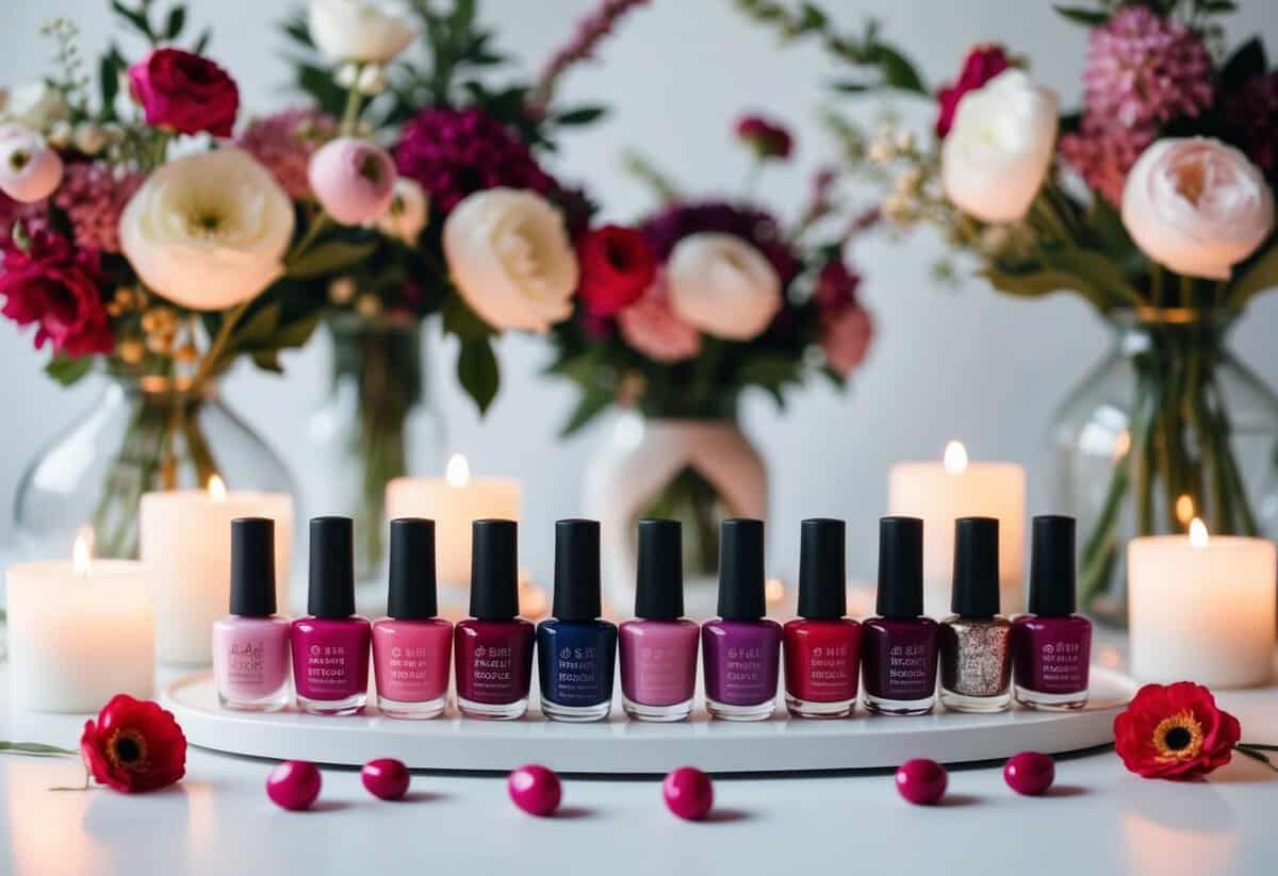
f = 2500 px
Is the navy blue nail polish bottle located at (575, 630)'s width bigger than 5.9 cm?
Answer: nope
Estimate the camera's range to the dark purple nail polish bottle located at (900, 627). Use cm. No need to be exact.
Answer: Roughly 89 cm.
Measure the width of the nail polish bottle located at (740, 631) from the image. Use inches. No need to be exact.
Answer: Just about 1 in.
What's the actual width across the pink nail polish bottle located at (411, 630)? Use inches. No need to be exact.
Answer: roughly 1 in
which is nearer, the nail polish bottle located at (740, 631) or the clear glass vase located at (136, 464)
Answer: The closer one is the nail polish bottle.
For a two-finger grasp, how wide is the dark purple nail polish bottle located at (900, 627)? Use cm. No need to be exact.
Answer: I'd put it at 3 cm.
